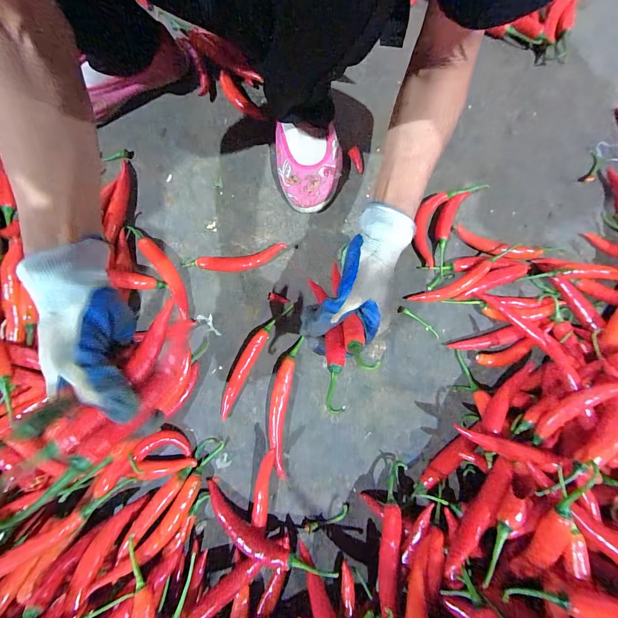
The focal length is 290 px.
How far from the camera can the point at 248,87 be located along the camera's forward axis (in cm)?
48.8

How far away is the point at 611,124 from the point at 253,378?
27.12 inches

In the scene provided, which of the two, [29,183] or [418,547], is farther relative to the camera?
[418,547]

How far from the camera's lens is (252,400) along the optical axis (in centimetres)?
37.9

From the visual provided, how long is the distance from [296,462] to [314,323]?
191 mm

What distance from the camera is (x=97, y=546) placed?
30.9 cm

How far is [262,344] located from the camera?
0.384 metres

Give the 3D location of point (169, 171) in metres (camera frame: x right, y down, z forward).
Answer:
(-0.214, -0.211, 0.451)

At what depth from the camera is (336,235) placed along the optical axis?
1.414ft

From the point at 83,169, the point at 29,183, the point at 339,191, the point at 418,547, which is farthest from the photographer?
the point at 339,191

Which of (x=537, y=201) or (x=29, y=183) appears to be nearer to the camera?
(x=29, y=183)

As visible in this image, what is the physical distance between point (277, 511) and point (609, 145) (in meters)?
0.731

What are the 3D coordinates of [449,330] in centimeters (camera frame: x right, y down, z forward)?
(19.3, 3.0, 40.1)

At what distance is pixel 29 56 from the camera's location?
0.228m

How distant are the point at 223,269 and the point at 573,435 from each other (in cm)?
45.3

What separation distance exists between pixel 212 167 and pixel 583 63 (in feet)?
2.174

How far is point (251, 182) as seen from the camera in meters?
0.450

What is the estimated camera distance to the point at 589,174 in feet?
1.473

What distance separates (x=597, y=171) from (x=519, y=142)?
120mm

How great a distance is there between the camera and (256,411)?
376 mm

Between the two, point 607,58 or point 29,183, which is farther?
point 607,58

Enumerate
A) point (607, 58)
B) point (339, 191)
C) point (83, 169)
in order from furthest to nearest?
point (607, 58) > point (339, 191) > point (83, 169)

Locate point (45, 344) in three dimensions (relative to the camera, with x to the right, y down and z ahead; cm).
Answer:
(-19.5, 2.6, 21.6)
